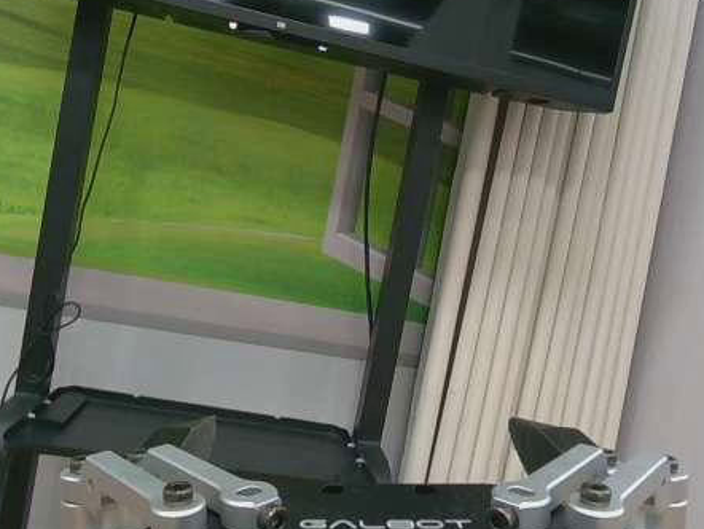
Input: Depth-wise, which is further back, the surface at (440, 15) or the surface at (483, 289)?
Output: surface at (483, 289)
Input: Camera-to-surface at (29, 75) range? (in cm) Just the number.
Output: 97.4
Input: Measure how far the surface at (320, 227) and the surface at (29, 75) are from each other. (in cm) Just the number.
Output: 52.4
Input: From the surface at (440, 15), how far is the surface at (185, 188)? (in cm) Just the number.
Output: 48.4
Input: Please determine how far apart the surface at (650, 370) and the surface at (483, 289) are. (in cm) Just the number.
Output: 33.5
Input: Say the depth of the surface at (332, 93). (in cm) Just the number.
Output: 107.9
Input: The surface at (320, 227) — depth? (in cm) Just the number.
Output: 109.1
